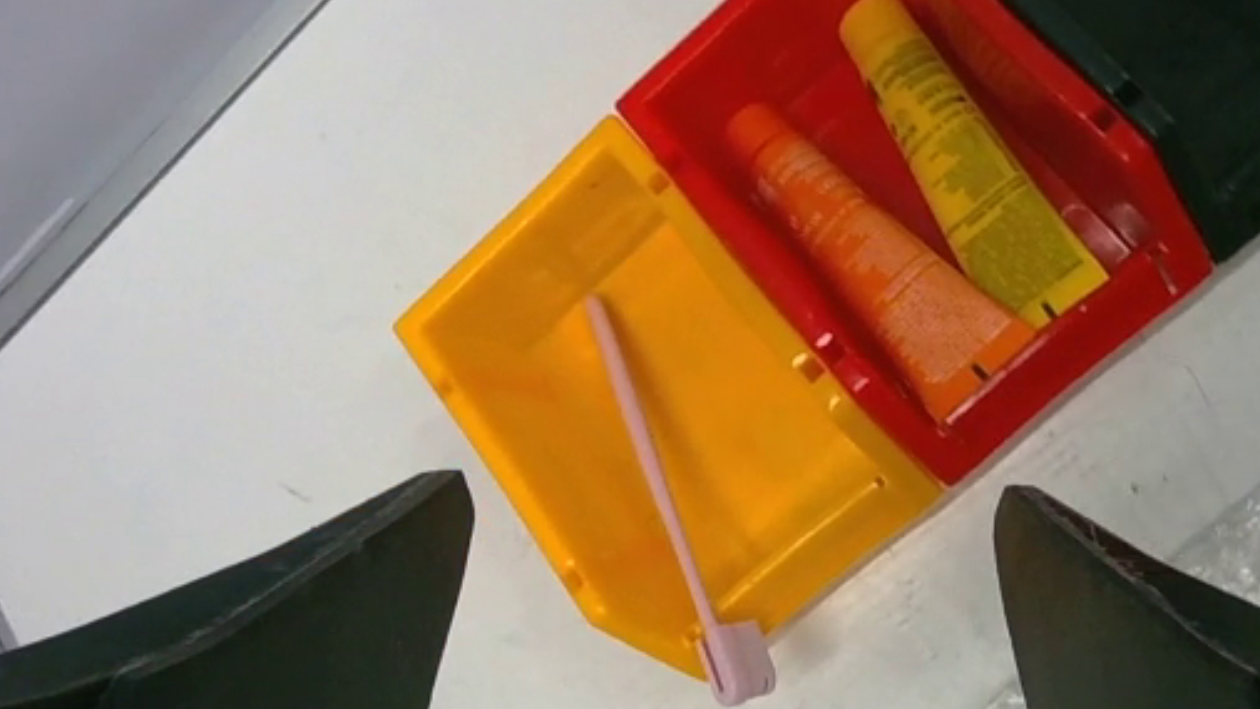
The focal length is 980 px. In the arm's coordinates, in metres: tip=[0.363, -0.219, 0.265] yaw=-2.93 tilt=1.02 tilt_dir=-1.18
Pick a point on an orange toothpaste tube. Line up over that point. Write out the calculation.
Orange toothpaste tube: at (871, 264)
Where the gripper would land: (925, 500)
Error right in the picture ≈ -0.017 m
Error up in the picture ≈ 0.086 m
Picture right, in the arm's axes = (cos(yaw), sin(yaw)) = (cos(-2.93), sin(-2.93)) = (-0.978, -0.210)
Picture up, in the arm's axes = (-sin(yaw), cos(yaw)) = (0.210, -0.978)
Move = error right × picture right + error up × picture up = -0.017 × (-0.978, -0.210) + 0.086 × (0.210, -0.978) = (0.035, -0.081) m
Target = tip + move = (0.363, -0.219) + (0.035, -0.081) = (0.398, -0.300) m
Length of the move = √(0.035² + (-0.081)²) = 0.088 m
Already lined up (within 0.02 m)? 0.088 ≥ 0.02, so no
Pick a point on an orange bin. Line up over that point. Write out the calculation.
Orange bin: at (530, 317)
Where the gripper would land: (925, 500)
Error right in the picture ≈ -0.163 m
Error up in the picture ≈ 0.075 m
Picture right, in the arm's axes = (cos(yaw), sin(yaw)) = (cos(-2.93), sin(-2.93)) = (-0.978, -0.210)
Picture up, in the arm's axes = (-sin(yaw), cos(yaw)) = (0.210, -0.978)
Move = error right × picture right + error up × picture up = -0.163 × (-0.978, -0.210) + 0.075 × (0.210, -0.978) = (0.175, -0.039) m
Target = tip + move = (0.363, -0.219) + (0.175, -0.039) = (0.538, -0.258) m
Length of the move = √(0.175² + (-0.039)²) = 0.179 m
Already lined up (within 0.02 m)? 0.179 ≥ 0.02, so no
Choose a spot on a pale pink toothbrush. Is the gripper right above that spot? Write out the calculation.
Pale pink toothbrush: at (652, 478)
Where the gripper would land: (925, 500)
Error right in the picture ≈ -0.107 m
Error up in the picture ≈ 0.008 m
Picture right, in the arm's axes = (cos(yaw), sin(yaw)) = (cos(-2.93), sin(-2.93)) = (-0.978, -0.210)
Picture up, in the arm's axes = (-sin(yaw), cos(yaw)) = (0.210, -0.978)
Move = error right × picture right + error up × picture up = -0.107 × (-0.978, -0.210) + 0.008 × (0.210, -0.978) = (0.106, 0.015) m
Target = tip + move = (0.363, -0.219) + (0.106, 0.015) = (0.469, -0.204) m
Length of the move = √(0.106² + 0.015²) = 0.107 m
Lined up (within 0.02 m)? 0.107 ≥ 0.02, so no
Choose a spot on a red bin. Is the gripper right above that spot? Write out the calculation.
Red bin: at (692, 105)
Where the gripper would land: (925, 500)
Error right in the picture ≈ -0.082 m
Error up in the picture ≈ 0.147 m
Picture right, in the arm's axes = (cos(yaw), sin(yaw)) = (cos(-2.93), sin(-2.93)) = (-0.978, -0.210)
Picture up, in the arm's axes = (-sin(yaw), cos(yaw)) = (0.210, -0.978)
Move = error right × picture right + error up × picture up = -0.082 × (-0.978, -0.210) + 0.147 × (0.210, -0.978) = (0.111, -0.127) m
Target = tip + move = (0.363, -0.219) + (0.111, -0.127) = (0.474, -0.346) m
Length of the move = √(0.111² + (-0.127)²) = 0.169 m
Lined up (within 0.02 m)? 0.169 ≥ 0.02, so no
